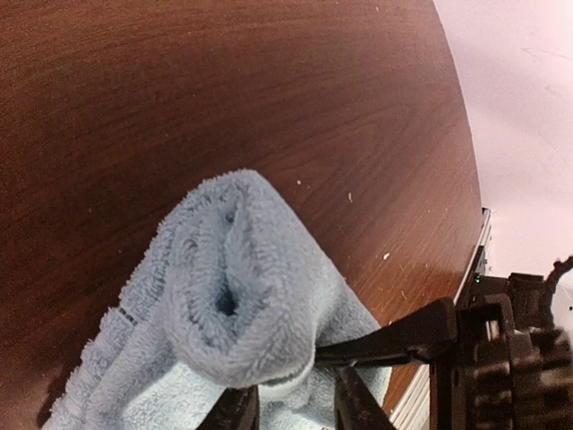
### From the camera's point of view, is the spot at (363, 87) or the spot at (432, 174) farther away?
The spot at (432, 174).

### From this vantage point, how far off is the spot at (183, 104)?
~11.9cm.

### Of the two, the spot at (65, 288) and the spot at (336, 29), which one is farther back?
The spot at (336, 29).

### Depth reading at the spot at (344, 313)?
~15.0cm.

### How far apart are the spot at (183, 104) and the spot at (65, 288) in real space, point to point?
~9.0cm.

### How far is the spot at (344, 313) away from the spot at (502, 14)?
~55.1cm.

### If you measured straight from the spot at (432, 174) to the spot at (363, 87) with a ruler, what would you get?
~14.9cm.

